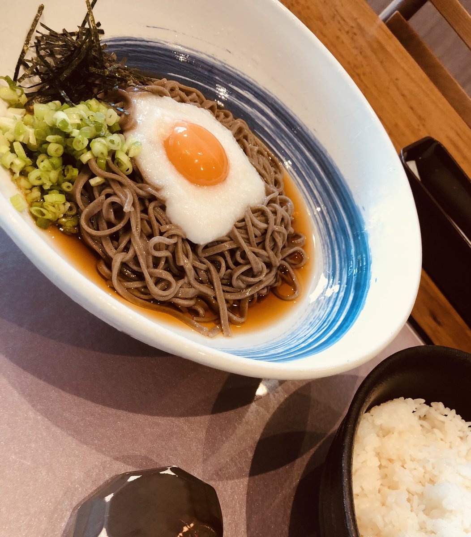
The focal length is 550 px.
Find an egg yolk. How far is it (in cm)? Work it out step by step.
Location: (196, 154)
Edge pixels: (172, 128), (222, 181)
Size in pixels = √((222 − 172)² + (181 − 128)²) = 73 px
Actual size ≈ 3.8 cm
Distance = focal length × actual size ÷ size in pixels = 550 × 3.8 ÷ 73 = 28.6 cm
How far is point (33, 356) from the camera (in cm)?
23.6
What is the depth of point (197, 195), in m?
0.286
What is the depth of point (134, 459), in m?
0.233
